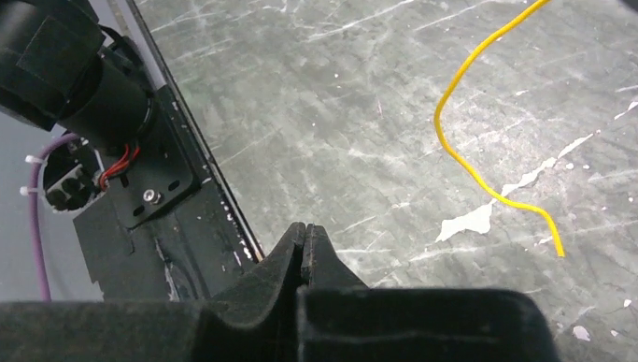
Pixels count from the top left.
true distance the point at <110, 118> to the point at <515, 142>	29cm.
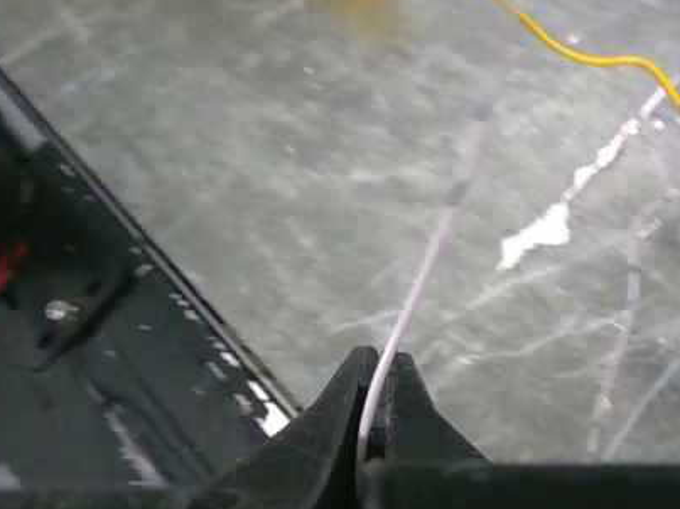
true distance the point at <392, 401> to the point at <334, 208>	25cm.
